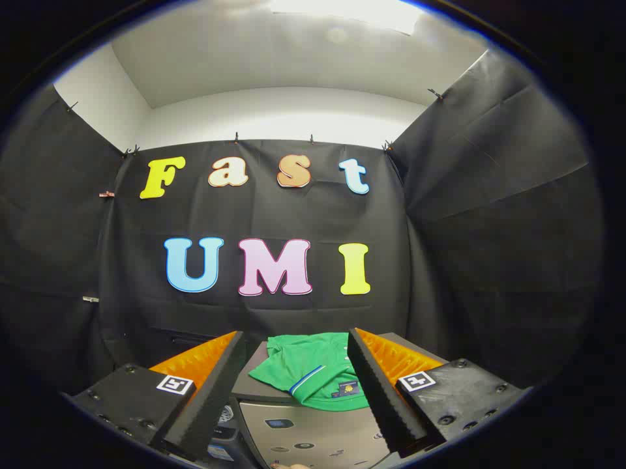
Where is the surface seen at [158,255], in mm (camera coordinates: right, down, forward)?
(-773, 115, 869)

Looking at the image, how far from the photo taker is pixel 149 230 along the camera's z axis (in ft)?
2.95

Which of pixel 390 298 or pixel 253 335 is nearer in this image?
pixel 253 335

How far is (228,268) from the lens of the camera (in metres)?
0.93

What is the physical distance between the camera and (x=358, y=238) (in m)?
1.10

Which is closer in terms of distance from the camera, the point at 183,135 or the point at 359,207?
the point at 359,207

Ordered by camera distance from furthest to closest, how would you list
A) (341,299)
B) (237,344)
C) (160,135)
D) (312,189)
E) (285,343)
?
(160,135)
(312,189)
(341,299)
(285,343)
(237,344)

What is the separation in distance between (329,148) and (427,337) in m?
1.38

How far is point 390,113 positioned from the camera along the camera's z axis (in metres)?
1.86

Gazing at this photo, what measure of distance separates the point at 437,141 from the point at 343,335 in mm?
1146

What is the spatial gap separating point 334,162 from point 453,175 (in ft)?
2.36

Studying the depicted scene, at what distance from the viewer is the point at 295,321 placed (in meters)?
0.90

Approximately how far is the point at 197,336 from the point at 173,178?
3.418ft

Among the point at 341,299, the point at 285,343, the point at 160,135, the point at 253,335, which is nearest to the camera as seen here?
the point at 285,343

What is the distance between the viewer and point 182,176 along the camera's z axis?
1050 millimetres

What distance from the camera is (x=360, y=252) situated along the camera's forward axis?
3.524 ft

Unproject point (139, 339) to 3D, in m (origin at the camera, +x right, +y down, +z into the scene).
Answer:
(-0.874, 0.605, 0.679)

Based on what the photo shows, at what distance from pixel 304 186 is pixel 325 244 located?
0.39 m

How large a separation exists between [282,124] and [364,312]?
5.433ft

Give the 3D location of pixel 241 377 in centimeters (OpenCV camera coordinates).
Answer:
(-11.6, 27.7, 26.7)

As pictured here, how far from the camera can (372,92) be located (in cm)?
198.8

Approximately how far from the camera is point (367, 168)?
1.30 metres

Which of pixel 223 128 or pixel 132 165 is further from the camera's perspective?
pixel 223 128
